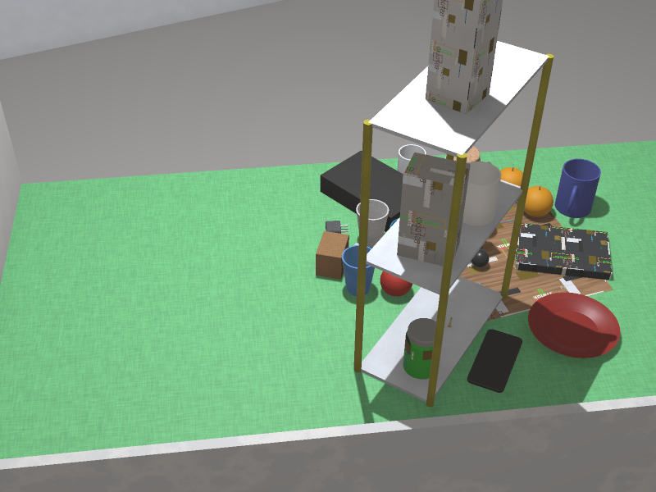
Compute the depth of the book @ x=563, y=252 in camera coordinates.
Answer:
around 6.5ft
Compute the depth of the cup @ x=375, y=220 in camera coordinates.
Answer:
around 6.4ft
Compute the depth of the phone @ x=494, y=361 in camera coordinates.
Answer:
around 5.8ft
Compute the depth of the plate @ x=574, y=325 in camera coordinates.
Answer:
around 6.1ft
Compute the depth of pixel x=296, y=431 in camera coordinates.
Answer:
around 5.0ft
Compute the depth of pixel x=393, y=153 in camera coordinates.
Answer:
around 11.8ft
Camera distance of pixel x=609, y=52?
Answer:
around 13.8ft
